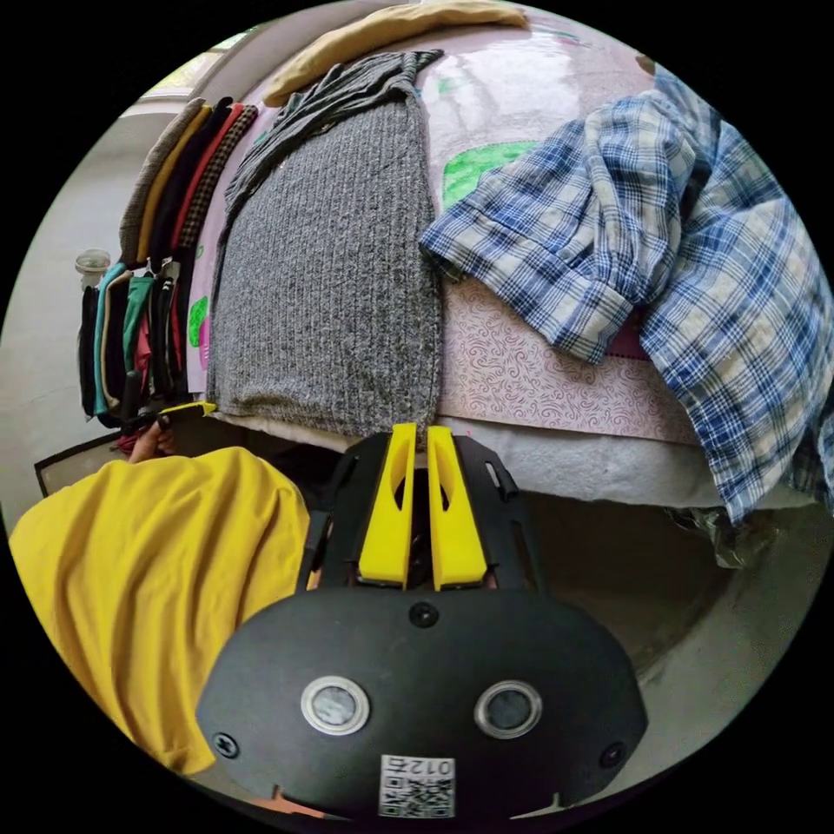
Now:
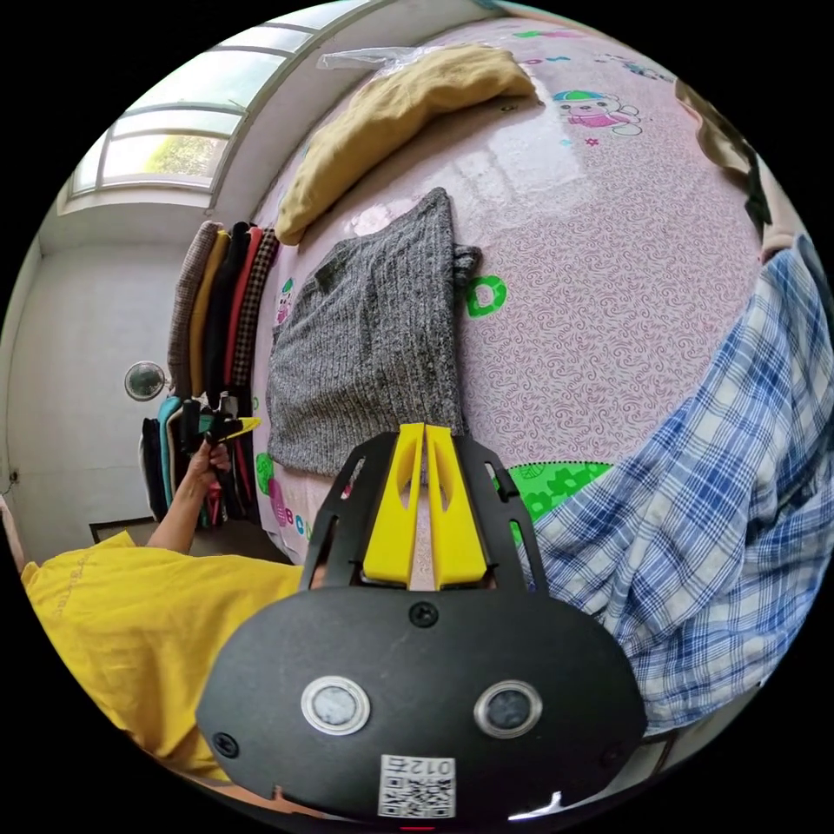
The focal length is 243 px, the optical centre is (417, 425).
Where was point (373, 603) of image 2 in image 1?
on the gripper
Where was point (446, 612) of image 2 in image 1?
on the gripper
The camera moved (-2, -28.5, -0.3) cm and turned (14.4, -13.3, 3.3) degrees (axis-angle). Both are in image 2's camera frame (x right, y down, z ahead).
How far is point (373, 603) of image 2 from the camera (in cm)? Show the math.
Match in image 1: it moves with the camera, so can't triangulate
Estimated depth ≈ 4.5 cm
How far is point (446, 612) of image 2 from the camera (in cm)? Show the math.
Match in image 1: it moves with the camera, so can't triangulate
Estimated depth ≈ 4.4 cm
